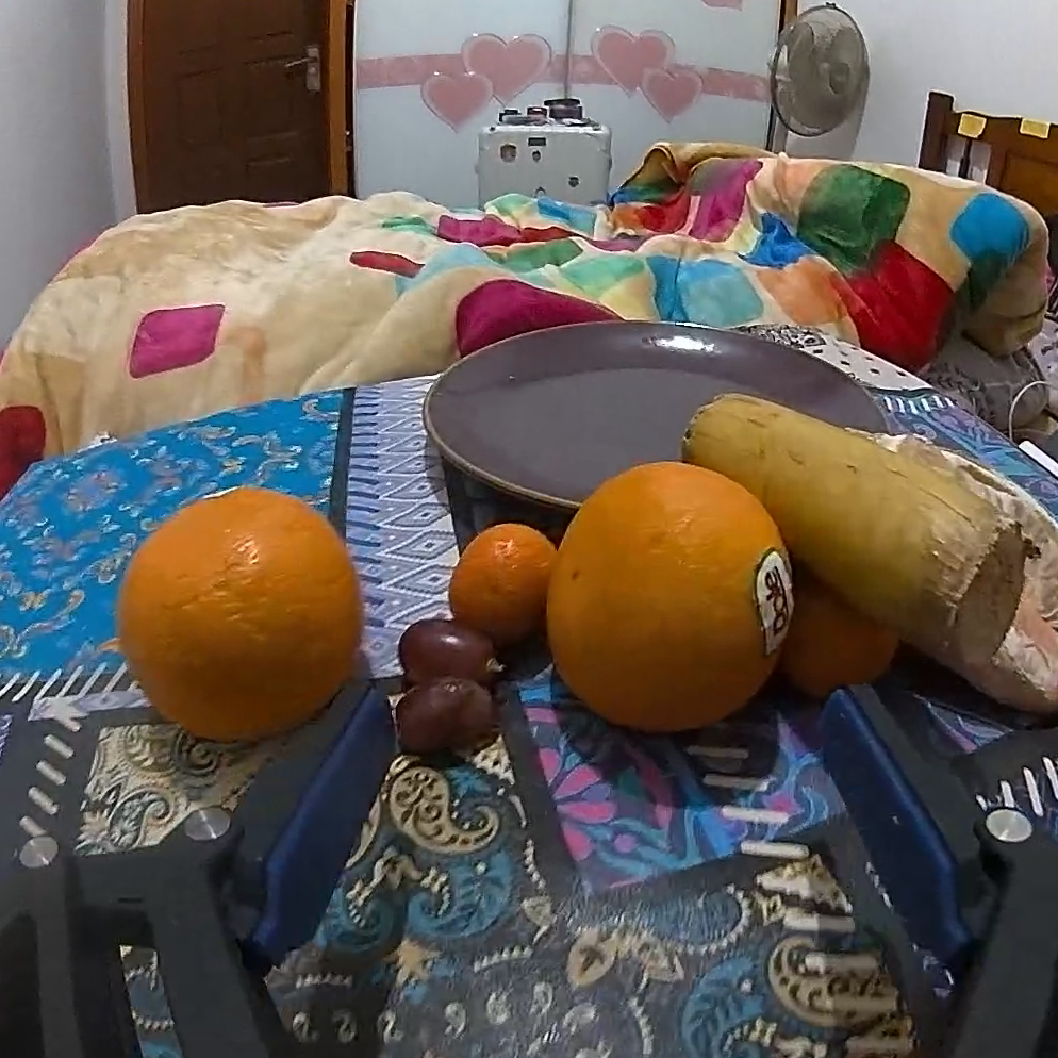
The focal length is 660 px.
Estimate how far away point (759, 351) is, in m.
0.329
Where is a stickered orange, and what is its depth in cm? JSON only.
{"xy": [662, 609], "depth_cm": 12.7}
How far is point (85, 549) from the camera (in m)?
0.203
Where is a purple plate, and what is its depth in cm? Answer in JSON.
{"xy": [588, 428], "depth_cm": 27.9}
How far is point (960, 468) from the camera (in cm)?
19.6
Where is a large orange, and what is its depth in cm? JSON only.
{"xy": [242, 614], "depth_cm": 12.1}
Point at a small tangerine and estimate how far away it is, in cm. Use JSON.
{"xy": [502, 582], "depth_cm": 16.3}
